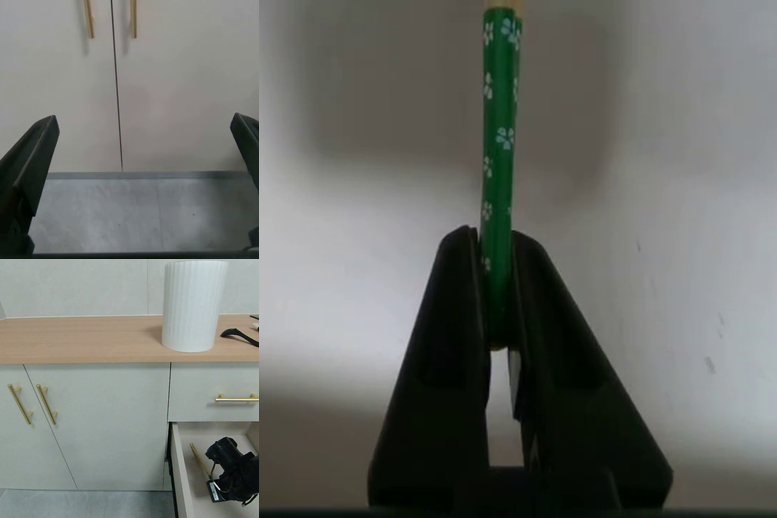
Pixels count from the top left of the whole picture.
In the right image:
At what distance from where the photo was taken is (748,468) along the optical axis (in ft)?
0.69

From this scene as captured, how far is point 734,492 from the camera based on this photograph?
215 millimetres

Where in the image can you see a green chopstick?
[497,116]

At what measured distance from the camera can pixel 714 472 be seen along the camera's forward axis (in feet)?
0.68

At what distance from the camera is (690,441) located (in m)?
0.20
